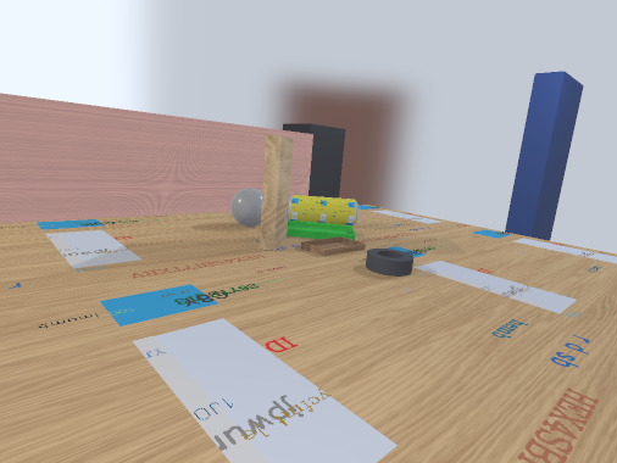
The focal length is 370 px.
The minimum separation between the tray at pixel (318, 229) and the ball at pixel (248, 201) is 3 cm.
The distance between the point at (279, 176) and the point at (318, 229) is 19 cm.
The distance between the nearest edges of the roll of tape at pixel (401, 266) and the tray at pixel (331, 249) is 5 cm.
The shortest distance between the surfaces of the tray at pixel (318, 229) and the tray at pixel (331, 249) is 1 cm.
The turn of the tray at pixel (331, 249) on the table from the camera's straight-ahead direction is 47°.
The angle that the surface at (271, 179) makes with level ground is 90°.
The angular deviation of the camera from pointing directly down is 78°.
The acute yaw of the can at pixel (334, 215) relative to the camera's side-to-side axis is 5°.
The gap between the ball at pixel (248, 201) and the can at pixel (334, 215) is 5 cm.
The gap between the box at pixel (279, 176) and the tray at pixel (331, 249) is 3 cm.
